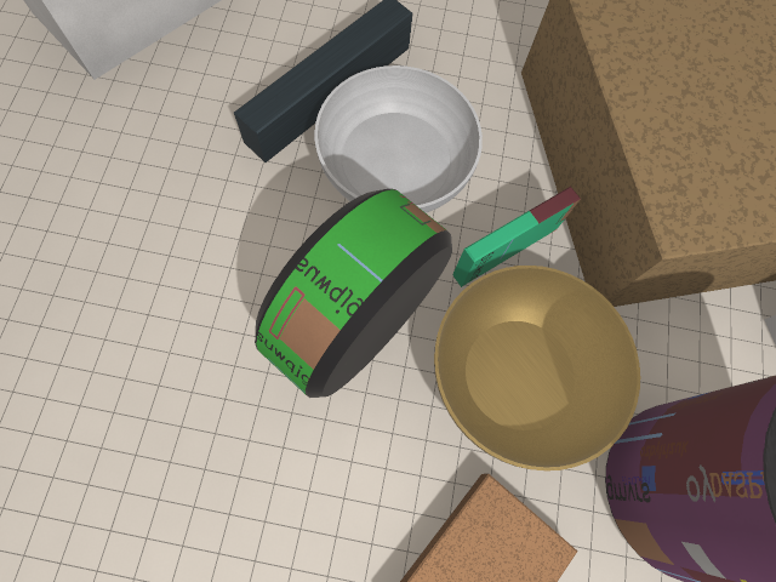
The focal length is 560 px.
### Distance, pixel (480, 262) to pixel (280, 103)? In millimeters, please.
124

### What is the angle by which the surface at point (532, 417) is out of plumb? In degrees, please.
90

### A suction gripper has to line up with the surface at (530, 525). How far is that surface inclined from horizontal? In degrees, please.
0

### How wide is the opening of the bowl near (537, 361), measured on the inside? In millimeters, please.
84

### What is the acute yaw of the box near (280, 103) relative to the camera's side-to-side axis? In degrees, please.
46

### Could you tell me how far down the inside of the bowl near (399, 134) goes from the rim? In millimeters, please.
21

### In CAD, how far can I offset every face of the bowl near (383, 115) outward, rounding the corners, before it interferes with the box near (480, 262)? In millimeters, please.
27

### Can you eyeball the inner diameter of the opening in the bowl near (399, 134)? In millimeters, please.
78

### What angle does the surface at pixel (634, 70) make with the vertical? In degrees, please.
90

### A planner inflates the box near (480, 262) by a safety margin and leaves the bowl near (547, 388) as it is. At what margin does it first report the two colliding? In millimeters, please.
6

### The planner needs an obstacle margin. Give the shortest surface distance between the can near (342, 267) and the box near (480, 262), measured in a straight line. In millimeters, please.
9

